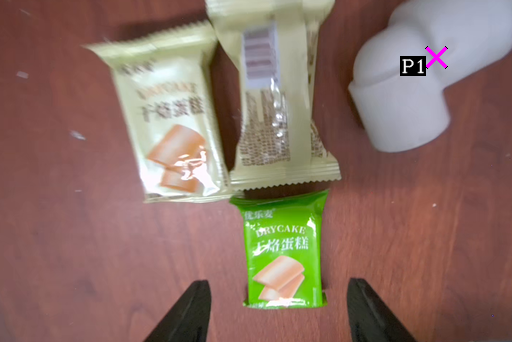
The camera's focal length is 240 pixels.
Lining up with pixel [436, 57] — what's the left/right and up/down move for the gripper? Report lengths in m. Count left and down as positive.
-0.056, -0.079
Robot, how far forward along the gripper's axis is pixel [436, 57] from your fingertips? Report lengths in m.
0.033
